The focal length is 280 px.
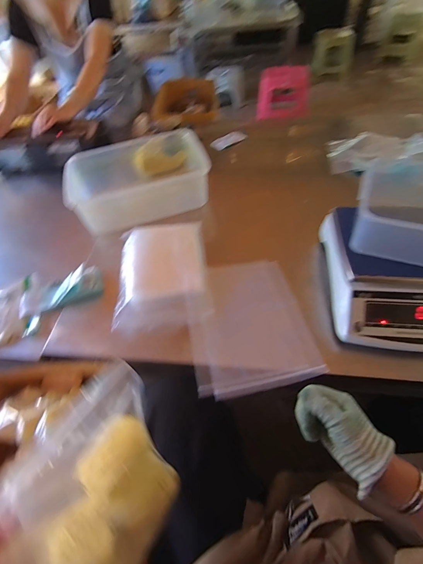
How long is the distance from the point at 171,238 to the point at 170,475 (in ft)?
1.534

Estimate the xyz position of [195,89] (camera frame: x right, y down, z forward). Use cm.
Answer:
(-7.8, -93.2, 137.6)

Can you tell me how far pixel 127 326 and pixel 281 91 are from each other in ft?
6.783

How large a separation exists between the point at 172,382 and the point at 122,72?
1334mm

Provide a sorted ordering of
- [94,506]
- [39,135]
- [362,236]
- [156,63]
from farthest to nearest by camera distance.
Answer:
1. [156,63]
2. [39,135]
3. [362,236]
4. [94,506]

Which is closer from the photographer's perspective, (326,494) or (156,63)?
(326,494)

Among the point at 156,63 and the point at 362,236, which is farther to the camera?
the point at 156,63

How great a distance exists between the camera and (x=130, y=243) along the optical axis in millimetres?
685

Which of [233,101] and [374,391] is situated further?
[233,101]

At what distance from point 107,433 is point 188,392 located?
0.672ft

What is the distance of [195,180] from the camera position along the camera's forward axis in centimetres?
76.0

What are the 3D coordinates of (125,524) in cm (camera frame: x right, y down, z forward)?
(-8.9, 25.1, 29.4)

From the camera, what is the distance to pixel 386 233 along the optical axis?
470 millimetres

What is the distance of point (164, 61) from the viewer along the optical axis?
225.9 cm

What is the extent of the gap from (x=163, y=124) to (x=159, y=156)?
275mm

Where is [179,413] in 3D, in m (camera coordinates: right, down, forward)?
(-0.054, 0.223, 0.481)

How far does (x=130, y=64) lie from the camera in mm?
1242

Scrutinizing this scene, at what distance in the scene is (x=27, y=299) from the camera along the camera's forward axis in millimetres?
650

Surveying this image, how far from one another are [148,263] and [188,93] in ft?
3.780

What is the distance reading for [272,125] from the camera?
7.188 ft

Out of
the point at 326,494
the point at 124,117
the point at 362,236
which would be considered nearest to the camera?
the point at 326,494

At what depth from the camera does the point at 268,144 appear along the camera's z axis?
235.6cm

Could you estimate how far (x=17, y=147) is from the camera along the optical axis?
3.143ft
